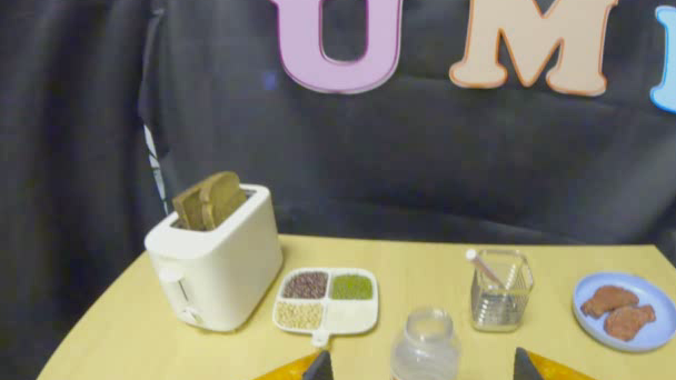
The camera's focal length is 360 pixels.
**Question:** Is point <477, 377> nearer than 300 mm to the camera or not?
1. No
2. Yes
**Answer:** 1. No

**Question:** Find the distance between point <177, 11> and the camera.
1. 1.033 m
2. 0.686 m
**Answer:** 2. 0.686 m

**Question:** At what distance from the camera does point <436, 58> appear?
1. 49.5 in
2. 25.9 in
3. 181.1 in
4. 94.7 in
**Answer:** 2. 25.9 in

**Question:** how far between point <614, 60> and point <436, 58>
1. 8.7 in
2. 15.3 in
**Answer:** 2. 15.3 in

